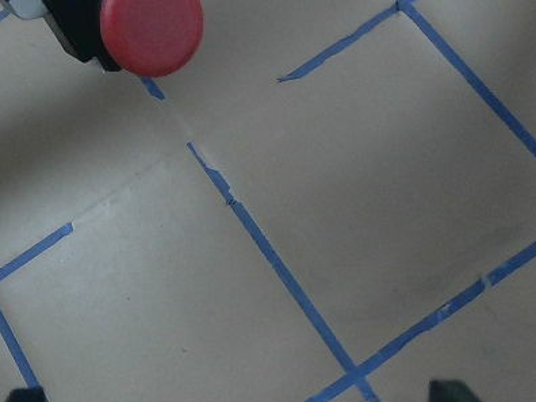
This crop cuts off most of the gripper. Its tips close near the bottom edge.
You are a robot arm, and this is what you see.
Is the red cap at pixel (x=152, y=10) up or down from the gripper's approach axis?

up

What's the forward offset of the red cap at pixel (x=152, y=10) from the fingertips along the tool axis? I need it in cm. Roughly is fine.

8 centimeters

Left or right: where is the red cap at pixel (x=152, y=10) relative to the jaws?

left

